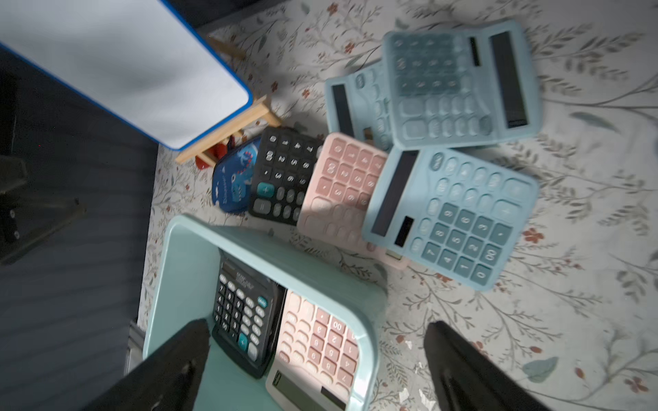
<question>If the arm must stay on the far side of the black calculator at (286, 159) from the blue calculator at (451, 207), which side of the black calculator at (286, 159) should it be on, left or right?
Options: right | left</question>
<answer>left</answer>
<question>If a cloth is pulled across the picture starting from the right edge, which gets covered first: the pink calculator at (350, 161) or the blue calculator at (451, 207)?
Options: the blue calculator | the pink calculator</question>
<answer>the blue calculator</answer>
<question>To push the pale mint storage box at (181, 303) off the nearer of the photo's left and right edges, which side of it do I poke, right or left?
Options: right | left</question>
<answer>right</answer>
